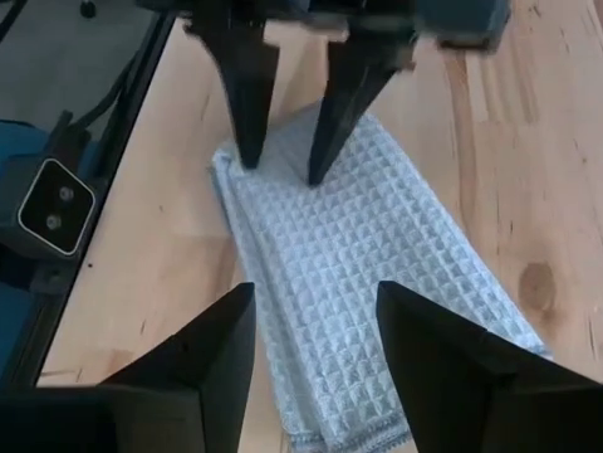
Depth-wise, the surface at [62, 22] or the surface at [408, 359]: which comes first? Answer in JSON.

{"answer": "surface at [408, 359]"}

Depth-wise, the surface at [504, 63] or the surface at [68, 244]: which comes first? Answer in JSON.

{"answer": "surface at [68, 244]"}

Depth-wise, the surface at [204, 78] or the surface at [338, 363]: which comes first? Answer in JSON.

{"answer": "surface at [338, 363]"}

